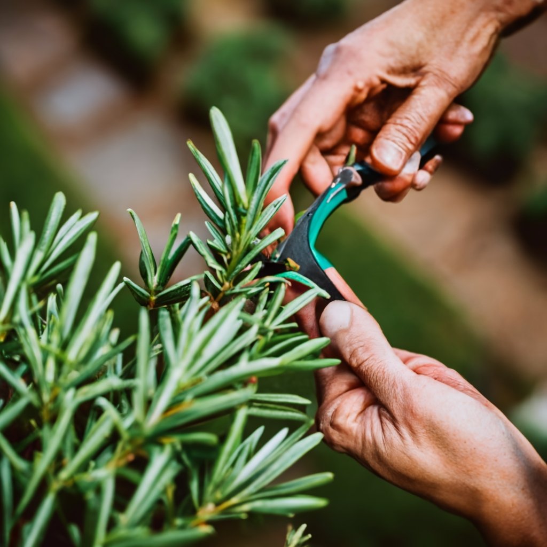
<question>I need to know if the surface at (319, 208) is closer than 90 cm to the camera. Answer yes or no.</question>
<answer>yes</answer>
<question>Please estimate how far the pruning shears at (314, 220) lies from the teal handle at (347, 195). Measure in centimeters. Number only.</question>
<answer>4.4</answer>
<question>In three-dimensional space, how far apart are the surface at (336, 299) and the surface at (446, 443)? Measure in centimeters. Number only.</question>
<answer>9.8</answer>
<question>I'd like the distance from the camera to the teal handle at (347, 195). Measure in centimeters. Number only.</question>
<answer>51.3</answer>
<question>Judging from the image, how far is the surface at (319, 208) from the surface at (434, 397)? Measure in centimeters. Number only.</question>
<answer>13.4</answer>
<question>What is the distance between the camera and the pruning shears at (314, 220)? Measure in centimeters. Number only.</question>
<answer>47.9</answer>
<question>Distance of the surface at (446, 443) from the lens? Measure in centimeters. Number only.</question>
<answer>41.0</answer>
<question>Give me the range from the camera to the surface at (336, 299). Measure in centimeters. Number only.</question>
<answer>45.7</answer>
